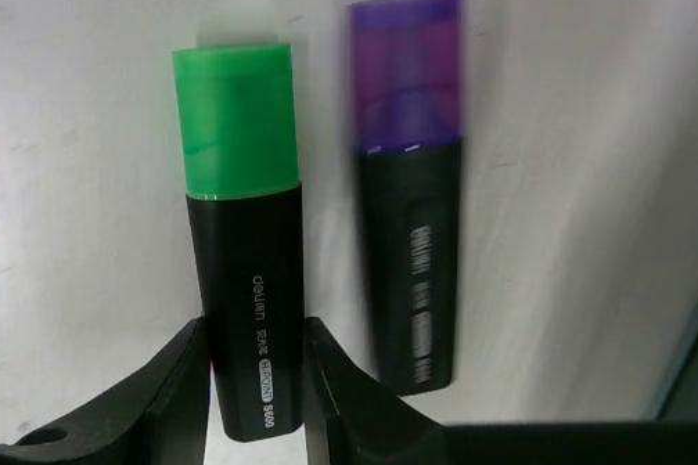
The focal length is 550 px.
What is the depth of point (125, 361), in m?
0.153
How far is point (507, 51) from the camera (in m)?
0.132
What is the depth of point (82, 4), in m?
0.118
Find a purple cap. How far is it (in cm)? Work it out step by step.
Position in the image: (405, 38)
Edge pixels: (353, 76), (459, 69)
Apparent span = √((459 − 353)² + (76 − 69)²) = 106 px
Real span ≈ 2.3 cm
Depth = focal length × real span / apparent span = 550 × 2.3 / 106 = 11.9 cm
